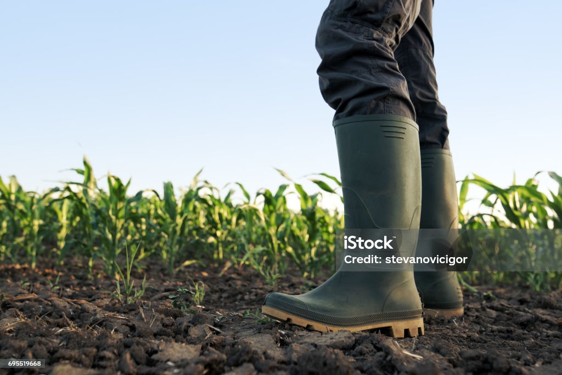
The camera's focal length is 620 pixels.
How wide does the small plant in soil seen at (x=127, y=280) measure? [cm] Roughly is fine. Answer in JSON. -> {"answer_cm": 7}
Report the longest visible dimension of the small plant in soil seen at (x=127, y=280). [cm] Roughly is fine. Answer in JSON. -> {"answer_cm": 14}
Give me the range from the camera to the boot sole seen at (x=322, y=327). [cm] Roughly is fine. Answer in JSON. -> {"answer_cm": 107}
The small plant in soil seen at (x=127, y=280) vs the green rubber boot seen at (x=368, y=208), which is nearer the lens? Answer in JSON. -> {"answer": "green rubber boot"}
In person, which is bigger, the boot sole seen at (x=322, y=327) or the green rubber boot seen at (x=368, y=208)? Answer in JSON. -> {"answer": "green rubber boot"}
